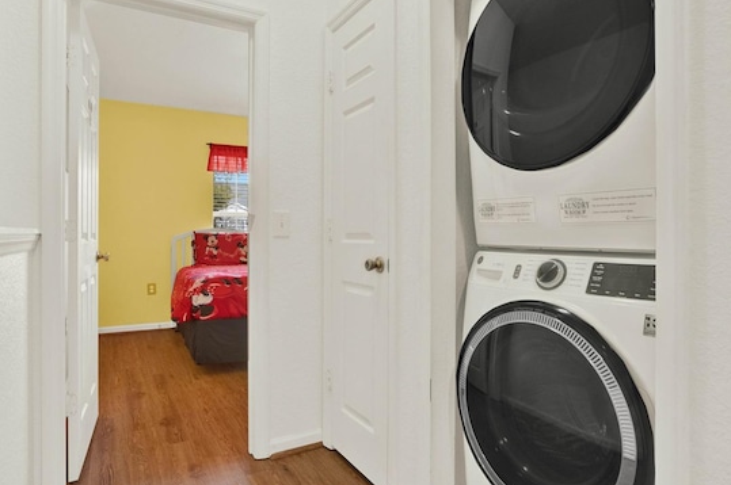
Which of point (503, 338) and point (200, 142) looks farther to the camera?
point (200, 142)

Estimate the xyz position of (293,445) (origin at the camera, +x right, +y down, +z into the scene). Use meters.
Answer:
(-0.33, 0.92, 2.12)

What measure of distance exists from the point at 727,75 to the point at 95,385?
2752 mm

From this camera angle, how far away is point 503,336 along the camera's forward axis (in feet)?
3.88

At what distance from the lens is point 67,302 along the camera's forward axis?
5.92 ft

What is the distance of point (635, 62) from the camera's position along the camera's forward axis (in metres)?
0.89

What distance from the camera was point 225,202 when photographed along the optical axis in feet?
17.4

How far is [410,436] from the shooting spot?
5.17 feet

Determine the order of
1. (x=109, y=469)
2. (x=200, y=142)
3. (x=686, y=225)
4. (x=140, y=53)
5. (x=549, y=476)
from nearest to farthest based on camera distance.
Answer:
(x=686, y=225) < (x=549, y=476) < (x=109, y=469) < (x=140, y=53) < (x=200, y=142)

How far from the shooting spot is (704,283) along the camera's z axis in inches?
30.0

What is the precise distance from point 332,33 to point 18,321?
1693mm

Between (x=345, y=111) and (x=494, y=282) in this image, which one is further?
(x=345, y=111)

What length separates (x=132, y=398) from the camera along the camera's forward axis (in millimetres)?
2809

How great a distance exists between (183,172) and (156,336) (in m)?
1.76

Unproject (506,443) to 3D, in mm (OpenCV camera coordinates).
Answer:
(362, 516, 1188)

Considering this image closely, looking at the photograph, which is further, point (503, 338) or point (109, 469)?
point (109, 469)

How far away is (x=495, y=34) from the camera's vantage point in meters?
1.24

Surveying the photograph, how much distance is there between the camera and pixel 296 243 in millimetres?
2130

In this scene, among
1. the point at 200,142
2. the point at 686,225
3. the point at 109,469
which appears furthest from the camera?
the point at 200,142

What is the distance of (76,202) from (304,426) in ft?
4.54

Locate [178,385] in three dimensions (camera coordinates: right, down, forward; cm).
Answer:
(-124, 94, 307)

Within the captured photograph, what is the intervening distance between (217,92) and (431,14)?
140 inches

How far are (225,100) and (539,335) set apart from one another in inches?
175
